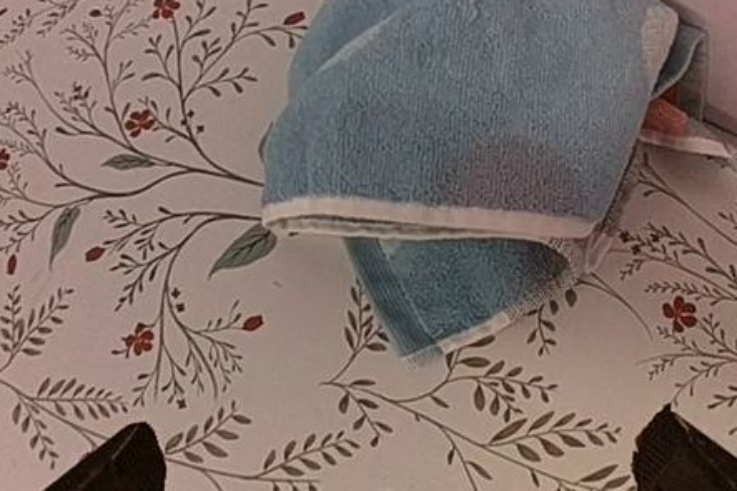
teleop check: sideways distance from claw to the light blue towel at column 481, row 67?
a: 1.1 inches to the left
b: 1.1 inches to the right
b: 1.1 inches to the right
I need the approach-axis distance from the fingertips to the light blue towel.
a: 2.6 inches
b: 4.4 inches
b: 4.4 inches
Give the vertical distance between the gripper's pointing direction and the light blue towel in the hand-mounted camera view.
a: 1.6 inches down
b: 1.6 inches up
b: 1.6 inches up
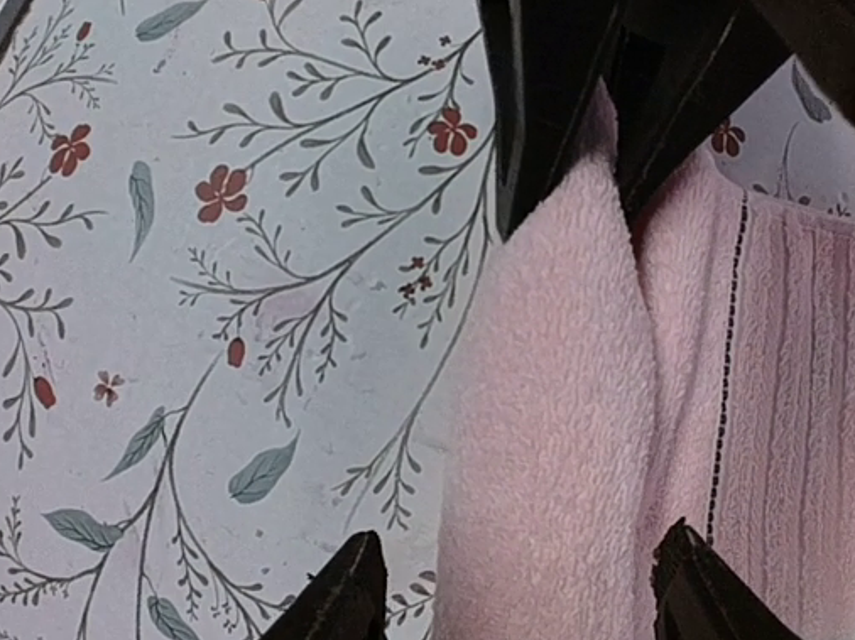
teleop check: sideways distance from claw to the pink towel at column 705, row 384?
a: 2.2 inches to the left
b: 2.2 inches to the right
b: 2.2 inches to the right
I need the approach-axis distance from the fingertips to the pink towel at column 705, row 384.
a: 1.4 inches
b: 5.6 inches
c: 2.8 inches
d: 0.7 inches
c: 2.8 inches
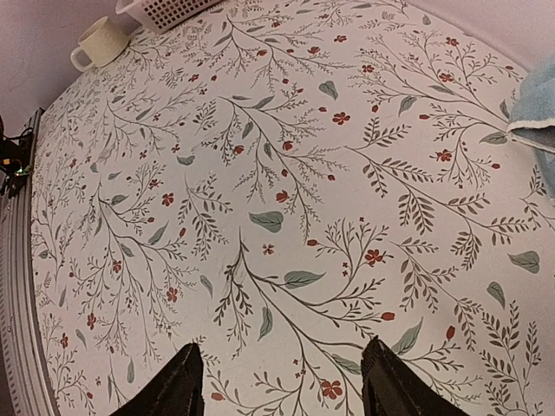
teleop check: sideways distance from claw to the light blue towel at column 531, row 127?
a: 9.3 inches to the left
b: 9.3 inches to the right
b: 9.3 inches to the right
I need the approach-axis distance from the fingertips to the light blue towel.
a: 5.9 inches
b: 3.3 inches
c: 1.9 inches
d: 10.5 inches
a: 5.9 inches
